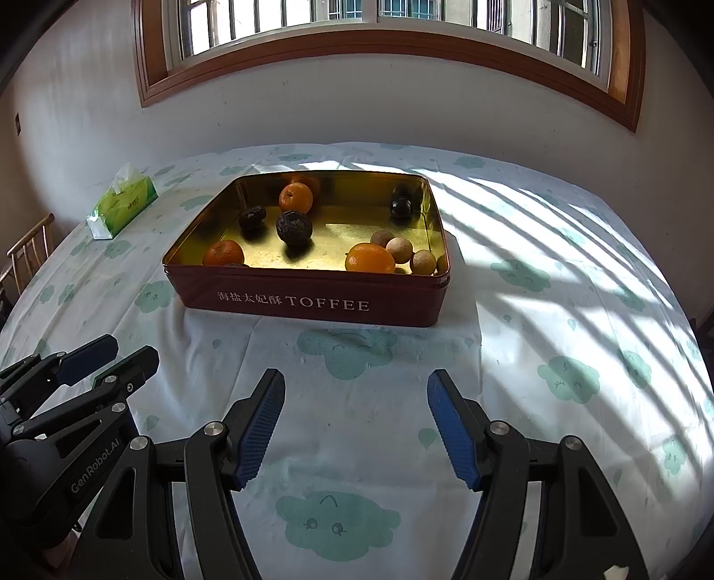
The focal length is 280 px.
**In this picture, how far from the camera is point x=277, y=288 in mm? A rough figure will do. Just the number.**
191

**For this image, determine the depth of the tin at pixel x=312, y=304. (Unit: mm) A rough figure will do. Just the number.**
199

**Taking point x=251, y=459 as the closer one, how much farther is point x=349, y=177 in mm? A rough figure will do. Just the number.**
229

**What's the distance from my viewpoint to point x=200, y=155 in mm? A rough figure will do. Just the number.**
560

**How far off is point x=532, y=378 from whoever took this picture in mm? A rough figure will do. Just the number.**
171

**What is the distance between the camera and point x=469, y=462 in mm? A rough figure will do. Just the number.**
65

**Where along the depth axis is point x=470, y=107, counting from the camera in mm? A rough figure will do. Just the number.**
494

